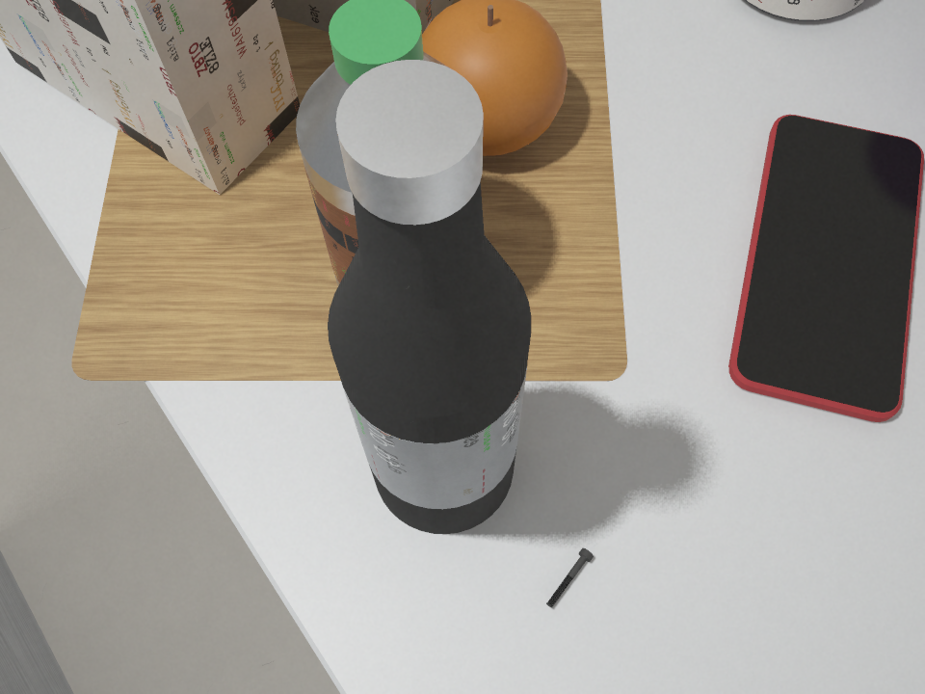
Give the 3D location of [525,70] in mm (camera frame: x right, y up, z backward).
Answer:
(28, 122, -412)

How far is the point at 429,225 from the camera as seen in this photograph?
0.201m

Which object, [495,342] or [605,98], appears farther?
[605,98]

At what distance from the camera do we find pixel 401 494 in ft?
1.132

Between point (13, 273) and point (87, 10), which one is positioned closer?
point (87, 10)

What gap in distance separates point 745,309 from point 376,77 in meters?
0.271

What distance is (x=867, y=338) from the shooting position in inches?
16.25

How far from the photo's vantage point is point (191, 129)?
16.19 inches

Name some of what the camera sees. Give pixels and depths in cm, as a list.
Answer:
- bolt (570, 575): 37.4 cm

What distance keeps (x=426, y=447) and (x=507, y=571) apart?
4.55 inches

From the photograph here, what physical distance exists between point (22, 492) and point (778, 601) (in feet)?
3.104

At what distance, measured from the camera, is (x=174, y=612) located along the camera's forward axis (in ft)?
3.328

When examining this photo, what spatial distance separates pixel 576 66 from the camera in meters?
0.489

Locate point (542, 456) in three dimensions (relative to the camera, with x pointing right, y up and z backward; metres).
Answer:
(0.035, -0.047, -0.400)

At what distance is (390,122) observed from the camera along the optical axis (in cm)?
18.9

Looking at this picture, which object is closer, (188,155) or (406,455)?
(406,455)

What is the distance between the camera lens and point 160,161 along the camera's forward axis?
18.39 inches

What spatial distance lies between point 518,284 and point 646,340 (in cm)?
16.7
